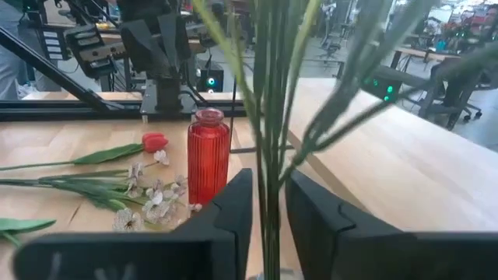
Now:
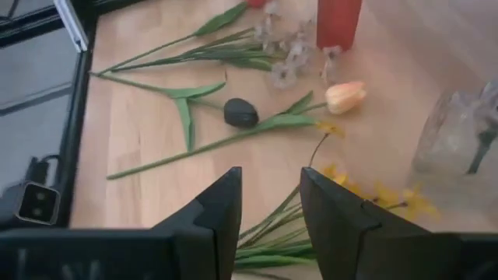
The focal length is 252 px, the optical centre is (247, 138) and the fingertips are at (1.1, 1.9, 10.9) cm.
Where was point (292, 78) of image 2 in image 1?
[139, 229]
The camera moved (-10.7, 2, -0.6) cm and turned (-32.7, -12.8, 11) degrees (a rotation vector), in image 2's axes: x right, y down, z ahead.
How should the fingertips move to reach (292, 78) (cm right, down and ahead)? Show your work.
In image 1: (139, 229)
Lens distortion: small
Without the rotation = (139, 229) rotated by (32.7, 12.8, -11) degrees = (209, 92)
Shift in x = 209 - 292 = -83 px
Pixels from centre = 209 - 247 = -38 px
Depth = (focal length * move right - pixels from centre * move ahead) / shift = (252 * (-10.7) - (-38) * (-0.6)) / (-83) = (-2696.4 - 22.8) / (-83) = -2719.2 / (-83) = 32.8 cm
Right of the camera = (x - centre x) * depth / focal length = (292 - 247) * 32.8 / 252 = 5.9 cm
Down from the camera = (y - centre y) * depth / focal length = (78 - 138) * 32.8 / 252 = -7.8 cm
Offset = (right, down, depth) - fingertips = (5.9, -7.8, 32.8) - (1.1, 1.9, 10.9) = (4.8, -9.7, 21.9) cm
If I closed now, would that point be between the fingertips? no
